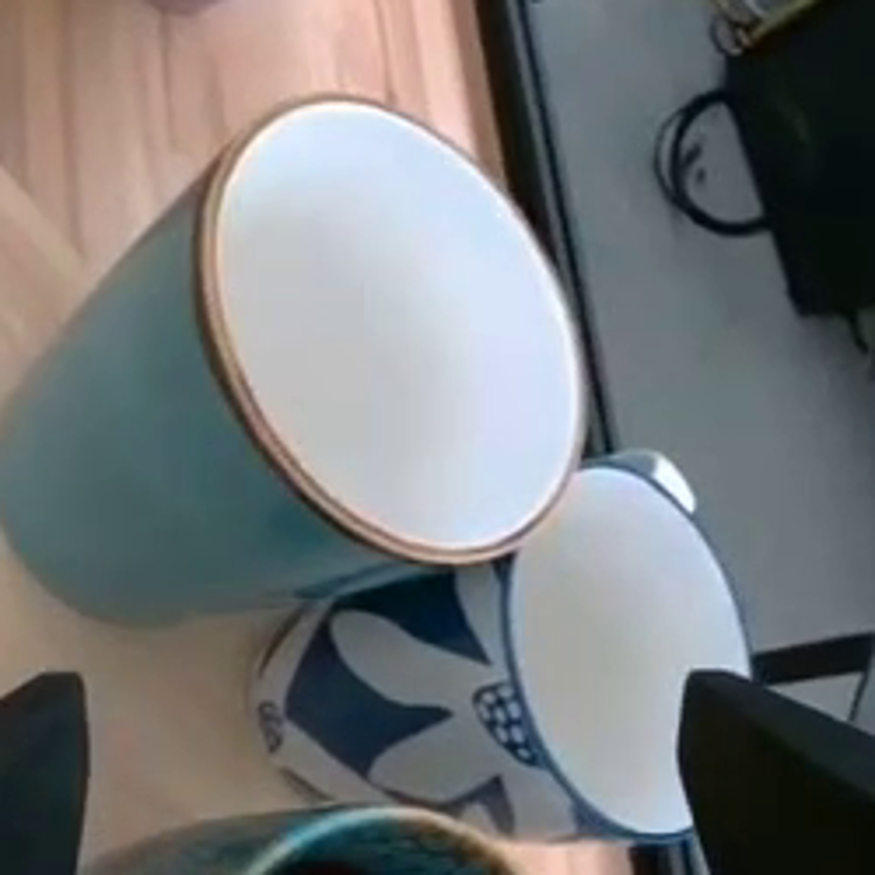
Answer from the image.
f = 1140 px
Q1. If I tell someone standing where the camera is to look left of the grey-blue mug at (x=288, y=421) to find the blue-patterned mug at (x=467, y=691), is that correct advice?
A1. no

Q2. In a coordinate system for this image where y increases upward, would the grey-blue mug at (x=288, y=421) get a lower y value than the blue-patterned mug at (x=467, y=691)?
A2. no

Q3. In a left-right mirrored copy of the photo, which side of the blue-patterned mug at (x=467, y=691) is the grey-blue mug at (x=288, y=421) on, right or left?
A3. right

